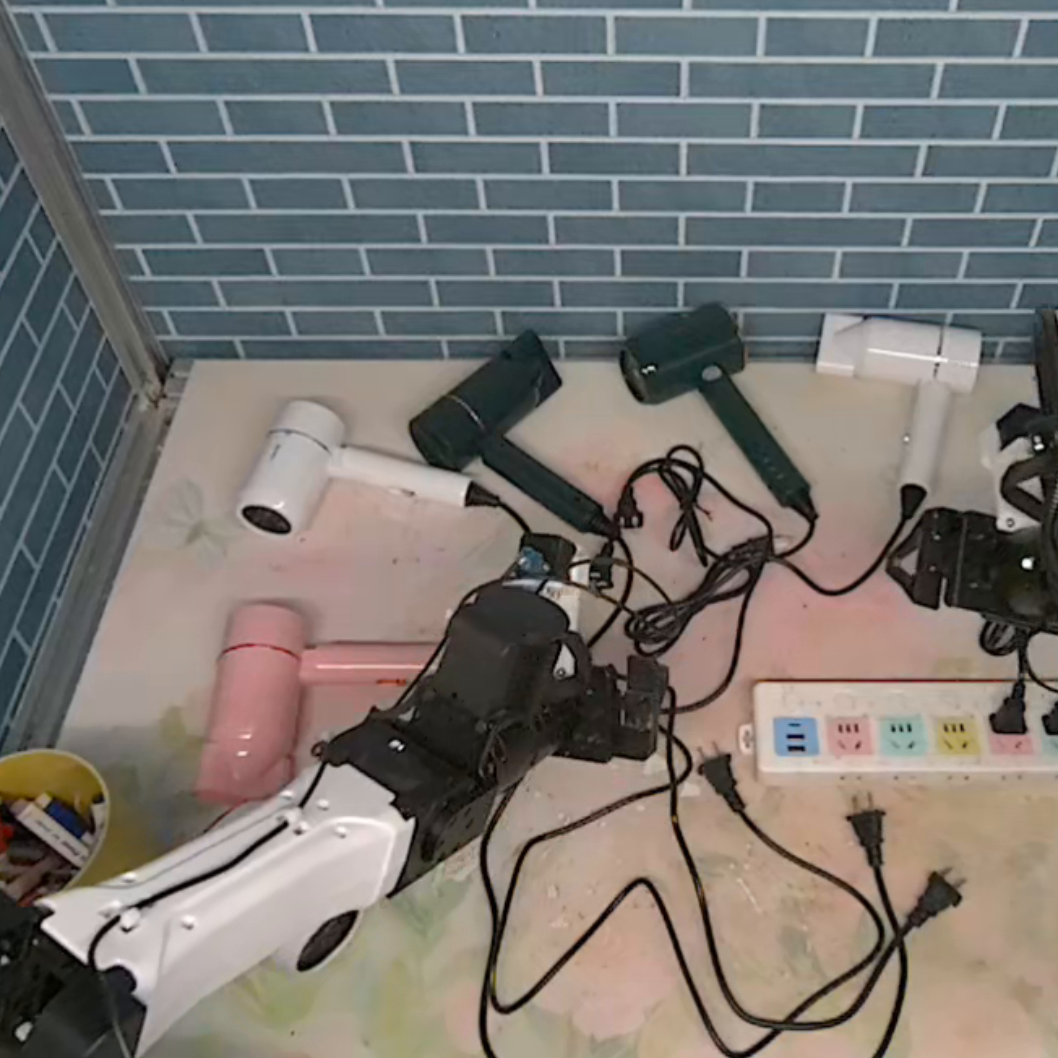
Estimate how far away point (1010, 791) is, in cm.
93.5
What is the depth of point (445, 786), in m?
0.63
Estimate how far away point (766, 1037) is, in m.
0.82
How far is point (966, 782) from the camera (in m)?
0.93
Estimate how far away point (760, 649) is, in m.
1.04
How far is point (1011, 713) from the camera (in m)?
0.93
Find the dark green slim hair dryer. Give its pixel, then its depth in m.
(466, 429), 1.118 m
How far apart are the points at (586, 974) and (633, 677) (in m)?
0.23
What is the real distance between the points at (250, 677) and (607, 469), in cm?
37.4
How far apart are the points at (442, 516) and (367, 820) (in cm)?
55.1
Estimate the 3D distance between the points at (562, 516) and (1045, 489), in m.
0.51
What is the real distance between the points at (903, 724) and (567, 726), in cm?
31.1
